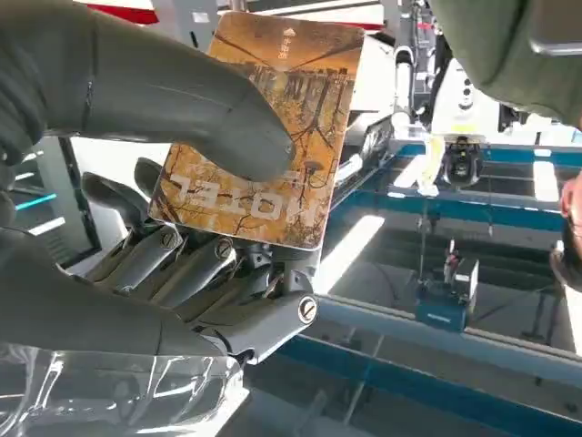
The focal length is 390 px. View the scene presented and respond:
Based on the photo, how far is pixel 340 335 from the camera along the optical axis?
2.832 metres

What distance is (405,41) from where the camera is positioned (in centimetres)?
187.9

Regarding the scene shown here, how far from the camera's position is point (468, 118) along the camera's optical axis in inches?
71.77

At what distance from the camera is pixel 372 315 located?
2.629 metres

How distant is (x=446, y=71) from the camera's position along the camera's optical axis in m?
1.775

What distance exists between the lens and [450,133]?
6.166ft

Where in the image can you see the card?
(318, 129)

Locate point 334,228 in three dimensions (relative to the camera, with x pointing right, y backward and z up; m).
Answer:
(0.491, -4.528, -0.121)

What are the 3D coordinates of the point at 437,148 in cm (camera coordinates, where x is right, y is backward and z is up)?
(72.9, -196.7, 34.6)

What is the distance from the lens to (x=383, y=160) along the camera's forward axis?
6.852m

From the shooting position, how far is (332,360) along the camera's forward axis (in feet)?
7.672
